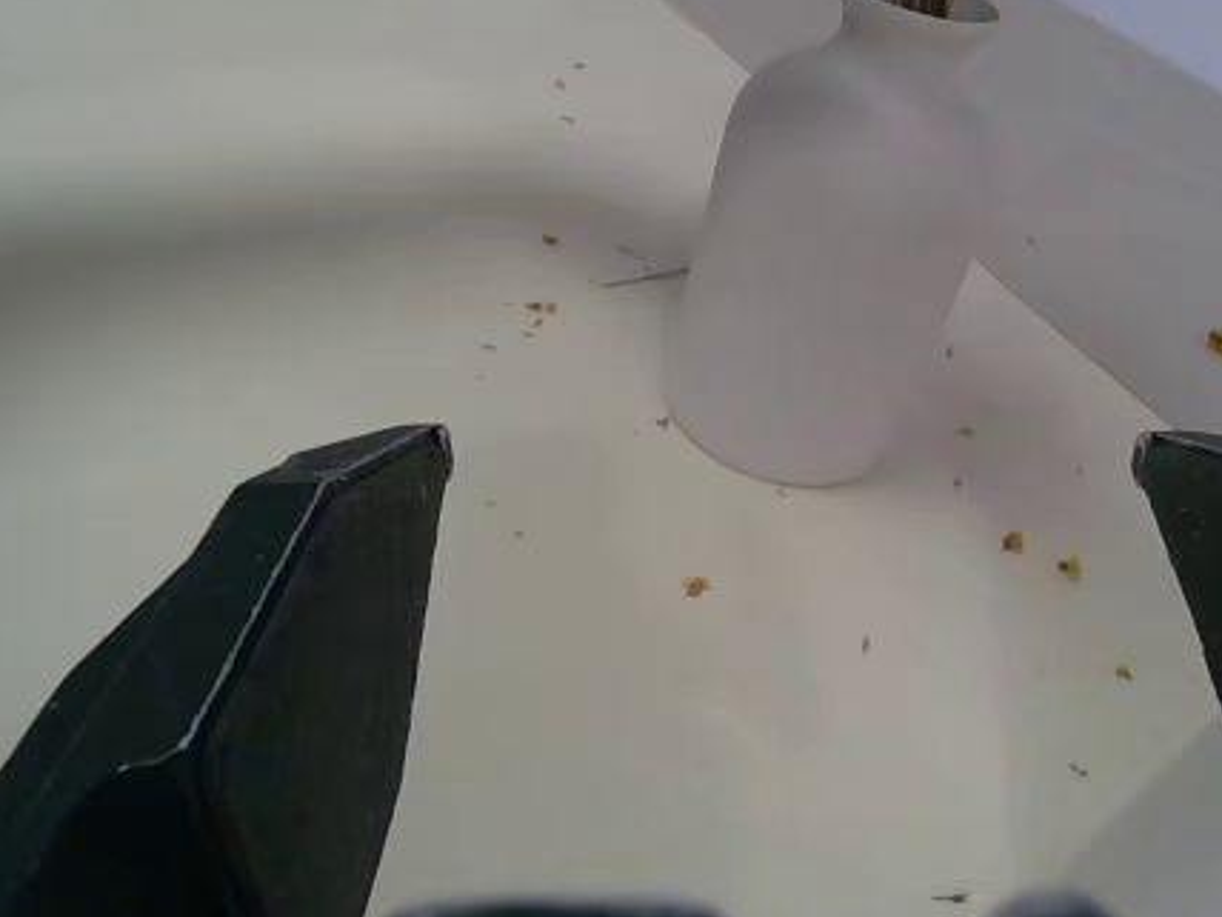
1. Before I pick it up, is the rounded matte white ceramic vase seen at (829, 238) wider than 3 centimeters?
yep
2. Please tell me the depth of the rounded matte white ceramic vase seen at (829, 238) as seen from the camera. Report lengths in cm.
28.9 centimeters
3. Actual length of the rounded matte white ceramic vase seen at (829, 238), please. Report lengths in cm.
13.7 centimeters
